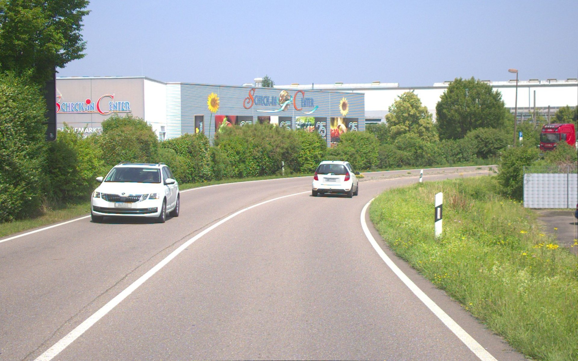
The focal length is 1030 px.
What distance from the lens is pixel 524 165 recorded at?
6158 centimetres

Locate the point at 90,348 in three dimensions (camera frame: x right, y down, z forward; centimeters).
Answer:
(-162, 141, 851)

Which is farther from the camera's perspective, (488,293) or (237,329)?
(488,293)

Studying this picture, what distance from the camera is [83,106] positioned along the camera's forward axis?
72.7 metres

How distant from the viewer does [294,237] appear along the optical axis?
828 inches

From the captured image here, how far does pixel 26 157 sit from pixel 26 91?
153 cm

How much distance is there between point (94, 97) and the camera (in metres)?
72.7

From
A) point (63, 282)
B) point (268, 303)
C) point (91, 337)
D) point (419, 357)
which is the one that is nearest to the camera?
point (419, 357)

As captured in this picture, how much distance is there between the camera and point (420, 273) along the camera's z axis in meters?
14.8

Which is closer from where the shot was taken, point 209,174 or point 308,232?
point 308,232

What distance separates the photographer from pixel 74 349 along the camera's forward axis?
859 centimetres

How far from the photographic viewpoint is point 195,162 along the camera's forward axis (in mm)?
52693

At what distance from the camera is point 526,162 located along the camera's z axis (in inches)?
2436

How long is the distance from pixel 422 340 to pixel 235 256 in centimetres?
829

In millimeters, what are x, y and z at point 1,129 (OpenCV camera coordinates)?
(-6288, -1031, 22677)

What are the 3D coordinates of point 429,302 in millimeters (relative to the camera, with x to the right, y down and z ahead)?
(1608, 1406, 11640)

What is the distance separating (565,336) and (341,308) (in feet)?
10.7

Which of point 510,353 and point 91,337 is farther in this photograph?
point 91,337

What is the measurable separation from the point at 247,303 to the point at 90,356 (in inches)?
138

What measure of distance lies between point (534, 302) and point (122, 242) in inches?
421

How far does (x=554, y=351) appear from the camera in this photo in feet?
26.3

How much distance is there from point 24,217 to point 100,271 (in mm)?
10495

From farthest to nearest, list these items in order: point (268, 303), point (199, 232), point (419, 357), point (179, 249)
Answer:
point (199, 232) > point (179, 249) > point (268, 303) > point (419, 357)
